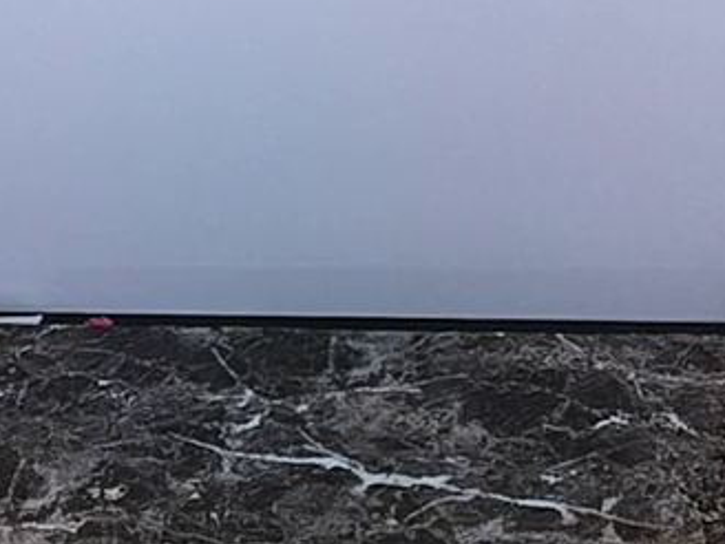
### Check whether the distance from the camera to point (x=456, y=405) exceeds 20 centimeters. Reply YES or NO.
YES

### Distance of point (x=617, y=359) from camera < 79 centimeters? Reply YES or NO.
YES

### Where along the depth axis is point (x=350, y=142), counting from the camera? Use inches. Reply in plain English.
From where the picture was taken, point (x=350, y=142) is about 21.2 inches away.

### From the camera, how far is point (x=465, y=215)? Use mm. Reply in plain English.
Looking through the camera, point (x=465, y=215) is about 568 millimeters away.

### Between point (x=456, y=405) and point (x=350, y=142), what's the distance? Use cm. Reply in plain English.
From point (x=456, y=405) to point (x=350, y=142) it is 20.2 centimeters.

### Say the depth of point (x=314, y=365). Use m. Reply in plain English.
Relative to the camera, point (x=314, y=365) sits at a depth of 0.566 meters.

